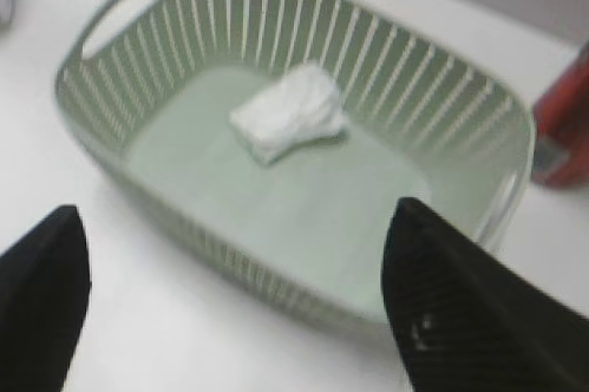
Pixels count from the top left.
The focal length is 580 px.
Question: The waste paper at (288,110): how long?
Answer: 6.3 centimetres.

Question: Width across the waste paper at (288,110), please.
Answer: 4.2 centimetres.

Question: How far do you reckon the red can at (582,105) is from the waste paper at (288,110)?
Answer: 15.0 centimetres.

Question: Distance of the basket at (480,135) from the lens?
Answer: 29.1 centimetres.

